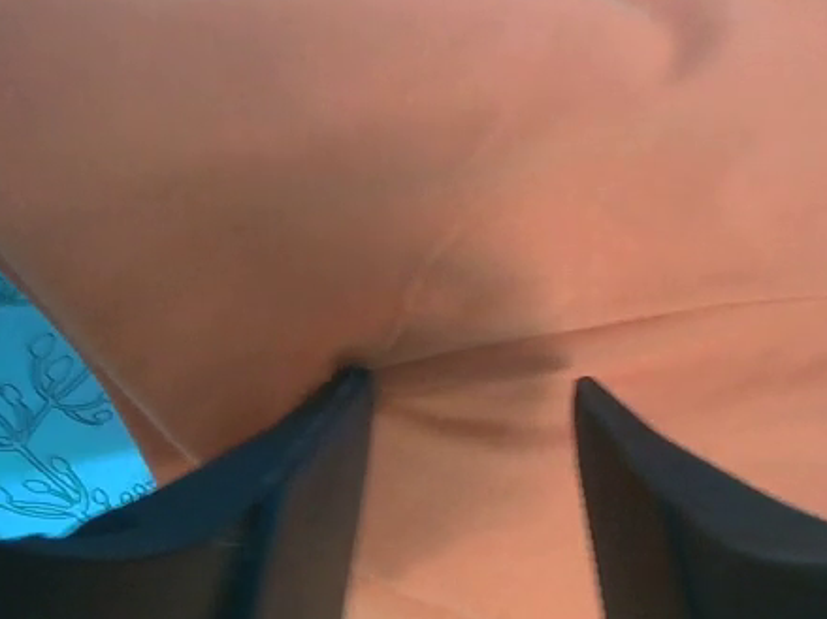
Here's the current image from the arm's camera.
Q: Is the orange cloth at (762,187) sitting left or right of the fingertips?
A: right
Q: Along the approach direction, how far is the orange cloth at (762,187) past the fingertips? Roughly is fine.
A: approximately 3 centimeters
